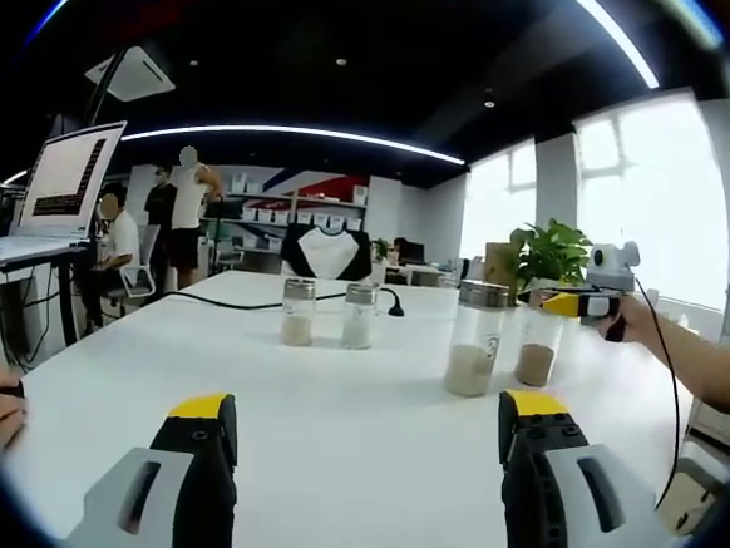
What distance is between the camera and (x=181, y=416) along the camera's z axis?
0.07 m

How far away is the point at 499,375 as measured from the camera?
30.2 cm

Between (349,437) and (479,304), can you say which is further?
(479,304)

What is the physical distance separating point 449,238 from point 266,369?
14.917 feet

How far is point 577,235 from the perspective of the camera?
28.72 inches

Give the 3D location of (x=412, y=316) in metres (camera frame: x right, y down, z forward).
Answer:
(0.111, 0.100, 0.612)

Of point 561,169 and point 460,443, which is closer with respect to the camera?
point 460,443

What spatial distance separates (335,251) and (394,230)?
4.00 m

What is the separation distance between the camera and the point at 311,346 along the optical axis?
0.36 metres

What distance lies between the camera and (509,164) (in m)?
3.04

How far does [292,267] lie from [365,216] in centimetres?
401.7

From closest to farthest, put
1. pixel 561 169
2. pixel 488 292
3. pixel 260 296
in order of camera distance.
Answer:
pixel 488 292, pixel 260 296, pixel 561 169

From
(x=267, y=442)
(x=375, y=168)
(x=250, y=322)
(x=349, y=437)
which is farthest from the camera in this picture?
(x=375, y=168)

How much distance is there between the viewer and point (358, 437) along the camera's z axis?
0.573ft

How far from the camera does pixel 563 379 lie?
0.28 m

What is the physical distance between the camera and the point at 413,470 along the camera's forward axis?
0.14 m

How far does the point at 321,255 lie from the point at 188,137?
14.624 feet

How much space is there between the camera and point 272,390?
224mm

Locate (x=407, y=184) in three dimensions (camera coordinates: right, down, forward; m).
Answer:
(0.861, -1.844, 5.227)

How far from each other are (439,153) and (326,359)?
13.585ft

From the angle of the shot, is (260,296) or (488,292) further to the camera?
(260,296)

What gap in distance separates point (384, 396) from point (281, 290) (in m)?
0.60

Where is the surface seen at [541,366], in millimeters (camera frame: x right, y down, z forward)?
(219, 114, 262)
